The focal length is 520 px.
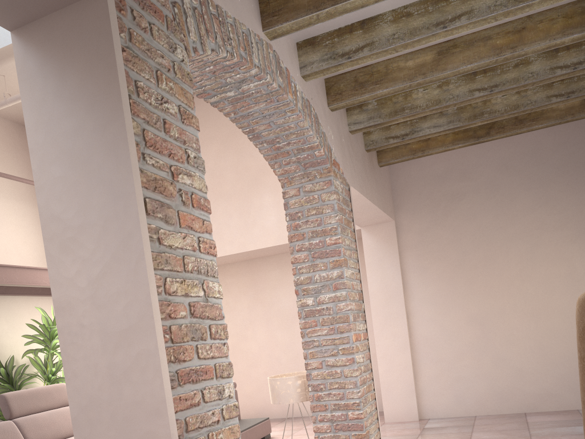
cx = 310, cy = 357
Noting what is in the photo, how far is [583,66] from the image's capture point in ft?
11.6

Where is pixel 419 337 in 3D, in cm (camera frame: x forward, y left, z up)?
(581, -123, 23)

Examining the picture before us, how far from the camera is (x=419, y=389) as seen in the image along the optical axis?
5.86 m

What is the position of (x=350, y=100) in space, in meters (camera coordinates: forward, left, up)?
(3.58, -0.28, 1.78)

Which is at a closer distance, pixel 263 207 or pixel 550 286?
pixel 550 286

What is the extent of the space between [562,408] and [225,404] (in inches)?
178

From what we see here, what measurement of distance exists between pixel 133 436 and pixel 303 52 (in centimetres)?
261

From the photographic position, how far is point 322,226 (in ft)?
12.0

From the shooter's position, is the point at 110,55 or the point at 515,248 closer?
the point at 110,55

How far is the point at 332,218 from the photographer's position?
11.9ft

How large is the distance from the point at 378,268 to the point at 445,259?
2.41 feet

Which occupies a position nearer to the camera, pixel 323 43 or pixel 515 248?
pixel 323 43

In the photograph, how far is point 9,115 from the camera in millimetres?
6359

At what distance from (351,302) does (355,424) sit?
87 cm

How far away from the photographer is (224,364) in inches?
76.5

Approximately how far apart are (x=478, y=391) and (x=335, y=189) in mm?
3022

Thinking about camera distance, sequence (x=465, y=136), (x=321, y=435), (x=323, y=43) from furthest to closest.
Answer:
(x=465, y=136), (x=321, y=435), (x=323, y=43)

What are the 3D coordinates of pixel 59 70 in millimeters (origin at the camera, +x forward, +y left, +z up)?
(1605, 778, 892)

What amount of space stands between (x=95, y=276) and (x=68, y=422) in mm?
4292

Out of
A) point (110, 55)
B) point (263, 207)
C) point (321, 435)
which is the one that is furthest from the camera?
point (263, 207)

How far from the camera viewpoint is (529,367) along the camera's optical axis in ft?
17.8

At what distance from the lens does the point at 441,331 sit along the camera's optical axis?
5714mm

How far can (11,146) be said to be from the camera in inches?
255
